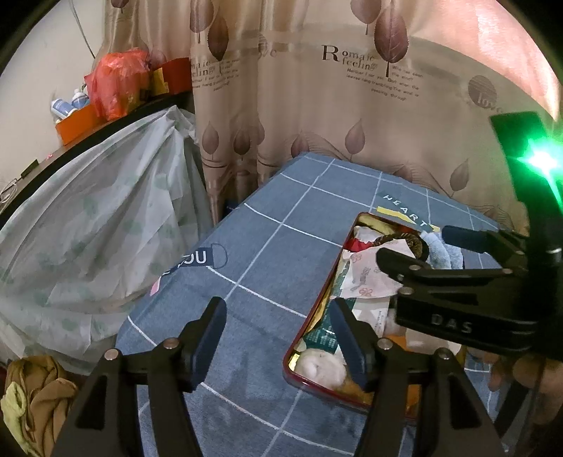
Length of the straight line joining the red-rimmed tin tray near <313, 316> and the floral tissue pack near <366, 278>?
roughly 6.5 centimeters
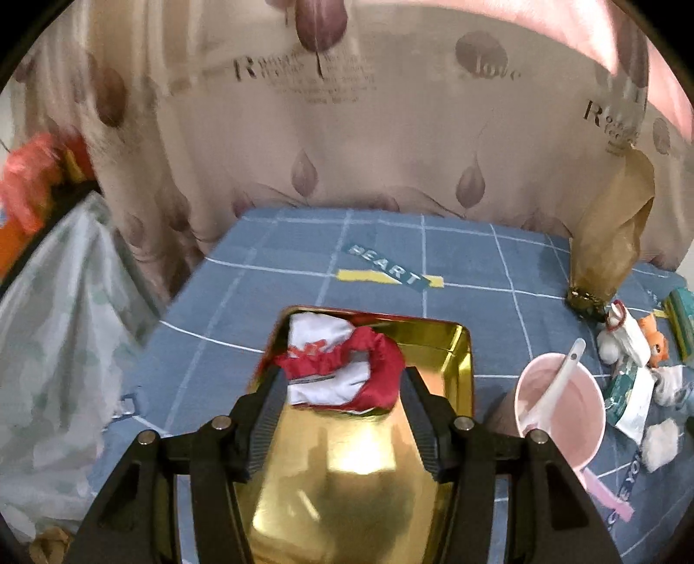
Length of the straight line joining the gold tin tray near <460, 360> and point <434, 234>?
roughly 23.6 centimeters
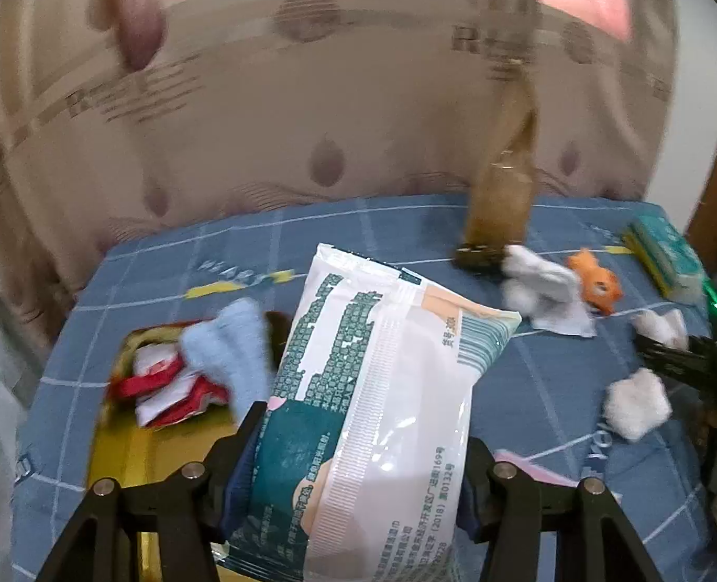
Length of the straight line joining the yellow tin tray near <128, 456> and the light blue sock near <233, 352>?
roughly 15.3 centimeters
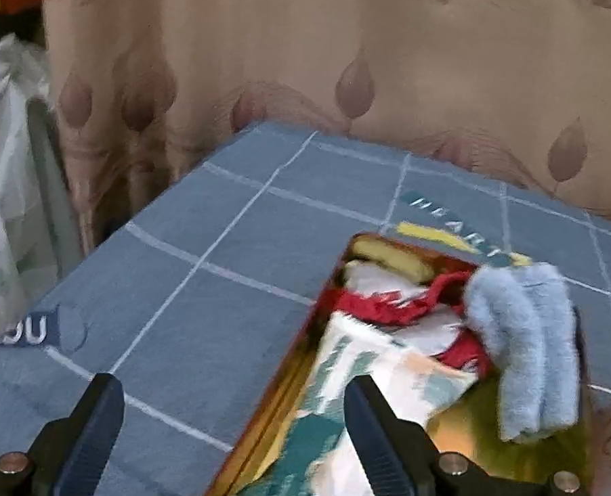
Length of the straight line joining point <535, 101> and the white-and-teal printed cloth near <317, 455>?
roughly 45.8 centimeters
